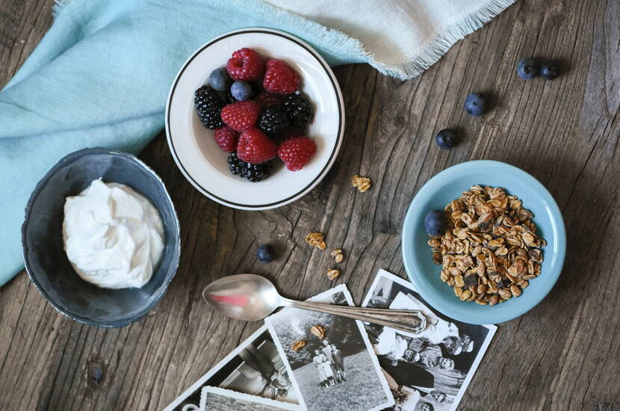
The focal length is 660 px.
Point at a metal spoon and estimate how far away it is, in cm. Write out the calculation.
Pixel: (267, 299)
Edges: (202, 292), (424, 323)
Size in the image = √((424 - 202)² + (323 - 292)²) = 224 px
True size ≈ 18.1 cm
Distance = focal length · true size / size in the image = 660 · 18.1 / 224 = 53.3 cm
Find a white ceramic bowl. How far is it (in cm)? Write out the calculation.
Pixel: (203, 142)
Edges: (187, 178), (324, 61)
Size in the image = √((324 - 187)² + (178 - 61)²) = 180 px
True size ≈ 13.6 cm
Distance = focal length · true size / size in the image = 660 · 13.6 / 180 = 49.9 cm
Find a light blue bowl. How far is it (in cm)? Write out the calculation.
Pixel: (453, 191)
Edges: (409, 276), (554, 200)
Size in the image = √((554 - 409)² + (276 - 200)²) = 164 px
True size ≈ 12.3 cm
Distance = focal length · true size / size in the image = 660 · 12.3 / 164 = 49.5 cm
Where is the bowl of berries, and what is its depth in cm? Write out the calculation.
Pixel: (255, 118)
Edges: (225, 205), (284, 33)
Size in the image = √((284 - 225)² + (205 - 33)²) = 182 px
True size ≈ 13.7 cm
Distance = focal length · true size / size in the image = 660 · 13.7 / 182 = 49.7 cm
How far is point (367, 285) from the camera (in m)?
0.542
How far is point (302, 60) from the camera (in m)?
0.498
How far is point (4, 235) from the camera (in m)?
0.519
